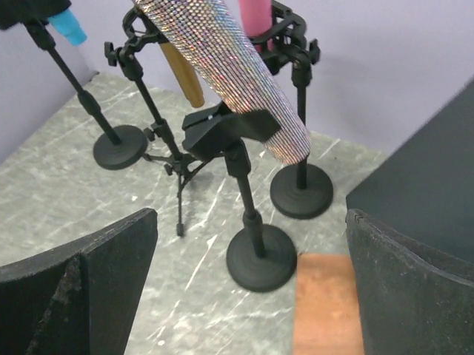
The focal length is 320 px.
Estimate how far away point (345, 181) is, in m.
0.574
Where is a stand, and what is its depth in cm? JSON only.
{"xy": [119, 147], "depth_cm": 64.5}
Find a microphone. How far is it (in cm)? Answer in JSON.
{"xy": [196, 22], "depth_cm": 17.8}
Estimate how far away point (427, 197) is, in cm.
34.6
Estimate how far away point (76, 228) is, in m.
0.569
